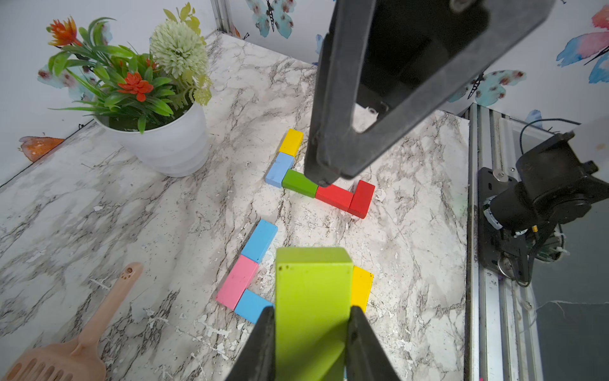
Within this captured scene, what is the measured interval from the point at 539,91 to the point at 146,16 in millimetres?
895

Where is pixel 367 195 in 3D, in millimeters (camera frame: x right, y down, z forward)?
(103, 2, 367)

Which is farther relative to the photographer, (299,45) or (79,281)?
(299,45)

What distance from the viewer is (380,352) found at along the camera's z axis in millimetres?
67

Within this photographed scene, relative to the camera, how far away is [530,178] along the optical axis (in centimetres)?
28.6

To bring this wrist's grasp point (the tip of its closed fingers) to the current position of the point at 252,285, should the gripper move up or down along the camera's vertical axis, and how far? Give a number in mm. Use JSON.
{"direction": "down", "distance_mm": 68}

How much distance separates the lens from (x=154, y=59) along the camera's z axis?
263 mm

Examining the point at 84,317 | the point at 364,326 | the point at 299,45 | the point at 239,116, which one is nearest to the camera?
the point at 364,326

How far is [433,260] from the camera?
0.340 m

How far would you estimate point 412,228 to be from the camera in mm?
363

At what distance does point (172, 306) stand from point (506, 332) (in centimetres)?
45.5

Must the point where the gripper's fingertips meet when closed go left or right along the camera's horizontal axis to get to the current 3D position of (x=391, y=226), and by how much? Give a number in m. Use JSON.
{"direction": "right", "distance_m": 0.141}

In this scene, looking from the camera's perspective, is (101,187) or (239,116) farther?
(239,116)

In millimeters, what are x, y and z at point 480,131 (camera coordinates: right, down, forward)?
(406, -137, 502)

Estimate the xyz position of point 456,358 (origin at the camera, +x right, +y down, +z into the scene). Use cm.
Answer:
(19.5, 20.1, 27.9)

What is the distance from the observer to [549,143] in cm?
27.7

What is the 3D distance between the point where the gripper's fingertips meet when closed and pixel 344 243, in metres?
0.252

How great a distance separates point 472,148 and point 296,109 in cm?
39.9

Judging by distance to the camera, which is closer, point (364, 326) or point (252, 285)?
point (364, 326)

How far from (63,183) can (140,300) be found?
237 millimetres

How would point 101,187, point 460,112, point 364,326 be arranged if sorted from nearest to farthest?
point 364,326, point 101,187, point 460,112

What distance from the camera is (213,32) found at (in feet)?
2.022

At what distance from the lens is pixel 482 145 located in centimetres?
47.7

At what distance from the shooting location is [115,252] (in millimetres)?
301

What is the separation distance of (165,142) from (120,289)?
0.611 ft

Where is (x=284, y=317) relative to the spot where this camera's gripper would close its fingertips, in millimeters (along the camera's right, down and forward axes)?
(-9, -7, -15)
